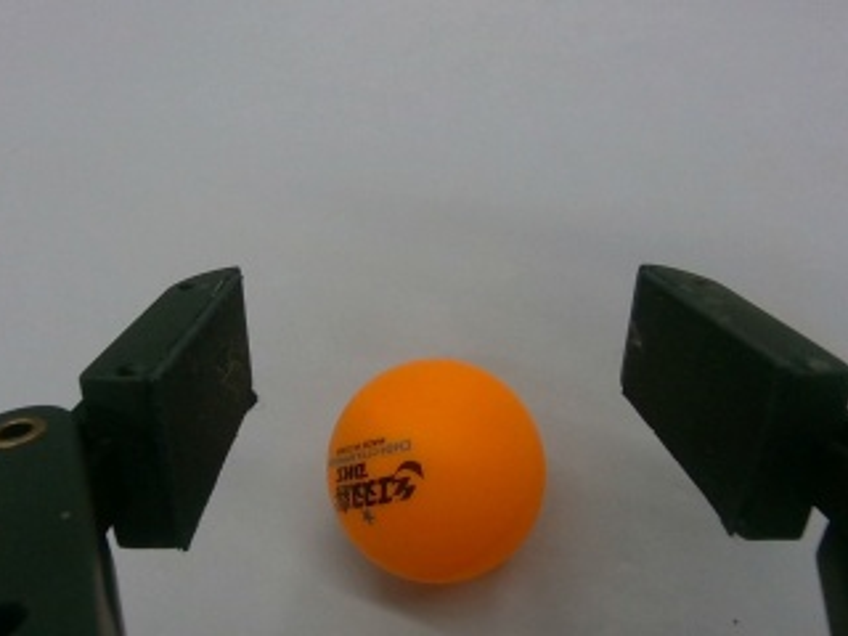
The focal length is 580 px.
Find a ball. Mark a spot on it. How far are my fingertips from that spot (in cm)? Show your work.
Where the fingertips would meet: pixel (442, 351), depth ≈ 11.2 cm
Ball: pixel (433, 449), depth ≈ 9.1 cm
Ahead = object depth − fingertip depth = 9.1 − 11.2 = -2.1 cm
Right of the fingertips ≈ -0.3 cm
Down from the fingertips ≈ 1.4 cm
Distance = √(ahead² + right² + down²) = √((-2.1)² + (-0.3)² + 1.4²) = 2.5 cm
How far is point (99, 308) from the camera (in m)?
0.167
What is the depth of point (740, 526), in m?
0.077
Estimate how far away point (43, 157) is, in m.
0.216
